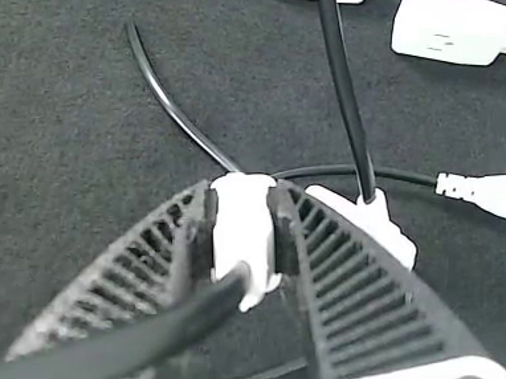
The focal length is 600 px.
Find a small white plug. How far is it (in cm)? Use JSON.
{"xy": [240, 241], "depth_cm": 12.0}
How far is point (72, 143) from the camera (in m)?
0.253
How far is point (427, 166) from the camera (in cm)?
24.8
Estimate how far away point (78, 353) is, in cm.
7.9
